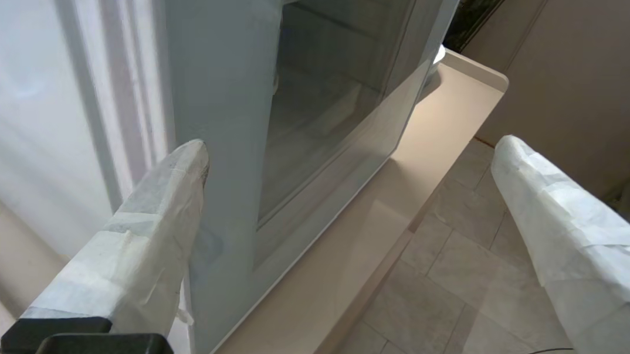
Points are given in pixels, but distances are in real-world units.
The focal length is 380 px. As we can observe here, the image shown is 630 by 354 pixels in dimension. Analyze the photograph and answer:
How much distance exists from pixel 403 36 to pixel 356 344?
114.2 cm

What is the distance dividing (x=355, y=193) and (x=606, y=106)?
168.2 cm

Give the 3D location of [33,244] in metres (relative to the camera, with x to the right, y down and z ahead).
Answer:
(-0.276, 0.066, 0.376)

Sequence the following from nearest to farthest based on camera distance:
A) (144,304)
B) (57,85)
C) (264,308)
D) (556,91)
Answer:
1. (144,304)
2. (57,85)
3. (264,308)
4. (556,91)

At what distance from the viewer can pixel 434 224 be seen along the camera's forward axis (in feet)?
5.637

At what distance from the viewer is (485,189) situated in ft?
6.417

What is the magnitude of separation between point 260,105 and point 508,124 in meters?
1.963

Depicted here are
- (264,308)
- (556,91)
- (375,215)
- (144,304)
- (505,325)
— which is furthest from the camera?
(556,91)

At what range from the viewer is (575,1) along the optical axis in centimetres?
148.0

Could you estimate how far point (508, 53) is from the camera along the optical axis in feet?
5.594

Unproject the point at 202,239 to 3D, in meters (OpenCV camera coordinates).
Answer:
(-0.058, 0.032, 0.198)

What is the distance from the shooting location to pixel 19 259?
36.3 centimetres

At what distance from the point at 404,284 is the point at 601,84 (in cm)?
118.4

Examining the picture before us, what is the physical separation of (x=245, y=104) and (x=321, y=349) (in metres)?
0.271

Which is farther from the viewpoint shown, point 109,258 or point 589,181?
point 589,181

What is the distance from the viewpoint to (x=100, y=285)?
0.085 m

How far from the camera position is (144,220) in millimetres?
101

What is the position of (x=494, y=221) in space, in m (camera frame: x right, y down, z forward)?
(0.860, 0.215, 1.813)

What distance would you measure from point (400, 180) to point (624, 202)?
1510 mm

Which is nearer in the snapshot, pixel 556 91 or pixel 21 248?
pixel 21 248

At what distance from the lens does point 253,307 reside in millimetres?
348

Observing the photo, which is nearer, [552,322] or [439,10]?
[439,10]

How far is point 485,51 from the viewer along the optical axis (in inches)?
69.07
